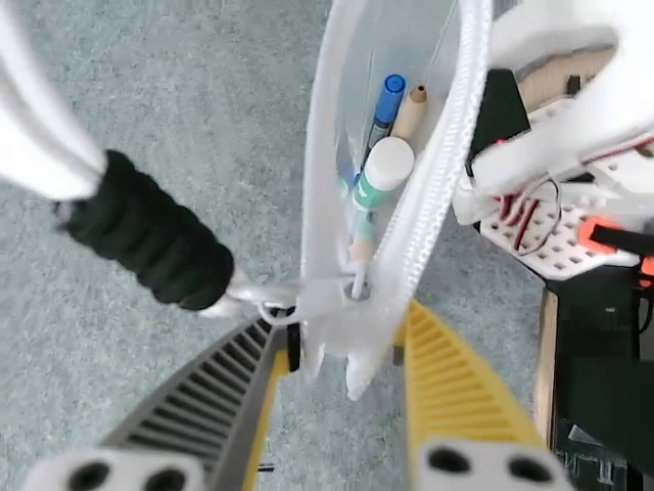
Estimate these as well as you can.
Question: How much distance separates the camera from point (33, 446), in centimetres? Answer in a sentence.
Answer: It's 35.9 centimeters away.

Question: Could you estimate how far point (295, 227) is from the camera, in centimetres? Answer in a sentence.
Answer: It's about 33.5 centimeters away.

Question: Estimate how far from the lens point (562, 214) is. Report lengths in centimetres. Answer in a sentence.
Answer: It's about 26.7 centimeters away.

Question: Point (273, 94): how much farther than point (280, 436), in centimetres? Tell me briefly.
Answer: Just about 5.8 centimeters.

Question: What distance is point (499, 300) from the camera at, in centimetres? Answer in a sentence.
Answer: The camera is 28.4 centimeters from point (499, 300).

